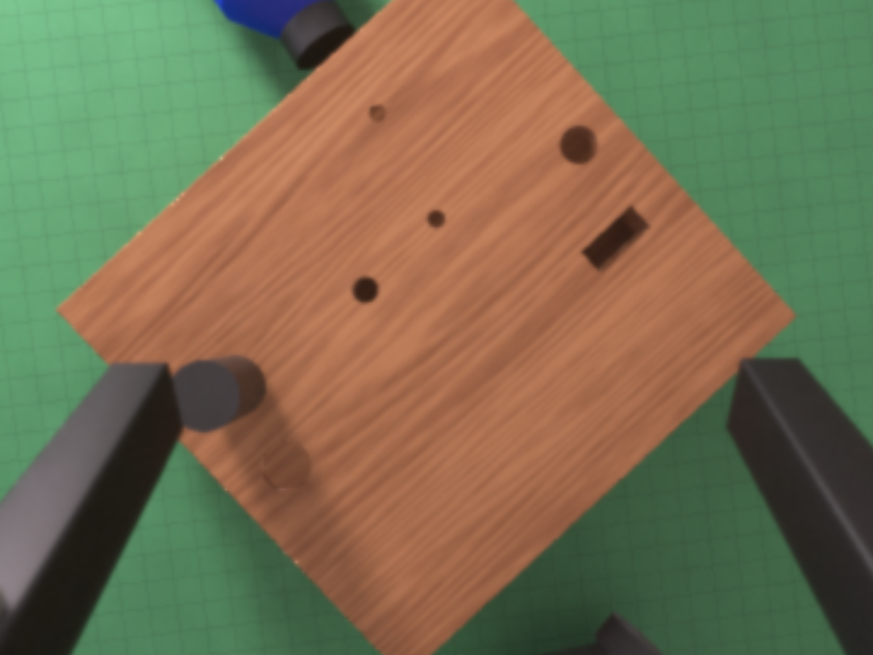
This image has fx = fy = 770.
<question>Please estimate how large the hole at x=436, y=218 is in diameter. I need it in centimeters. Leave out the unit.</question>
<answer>0.7</answer>
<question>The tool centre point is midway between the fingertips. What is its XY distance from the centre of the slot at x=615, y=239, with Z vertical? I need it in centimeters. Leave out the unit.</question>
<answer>8.2</answer>
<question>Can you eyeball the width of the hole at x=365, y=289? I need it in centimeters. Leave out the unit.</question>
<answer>1.0</answer>
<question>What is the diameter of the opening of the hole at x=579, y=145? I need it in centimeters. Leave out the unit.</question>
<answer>1.4</answer>
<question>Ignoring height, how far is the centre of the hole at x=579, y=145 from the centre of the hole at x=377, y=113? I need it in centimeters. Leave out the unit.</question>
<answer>7.6</answer>
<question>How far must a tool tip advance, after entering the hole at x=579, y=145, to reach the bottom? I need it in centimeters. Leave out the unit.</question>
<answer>1.0</answer>
